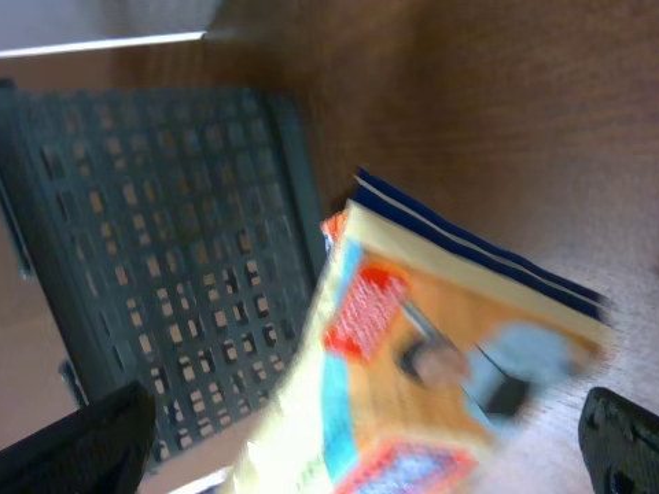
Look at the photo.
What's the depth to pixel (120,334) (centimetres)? The depth is 42.3 cm.
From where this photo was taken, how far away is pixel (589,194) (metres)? Around 0.196 m.
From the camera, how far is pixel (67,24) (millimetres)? It's 659 mm away.
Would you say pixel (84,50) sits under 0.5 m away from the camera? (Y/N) N
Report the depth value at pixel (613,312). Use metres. Somewhere near 0.202 m.
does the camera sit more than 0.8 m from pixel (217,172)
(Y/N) N
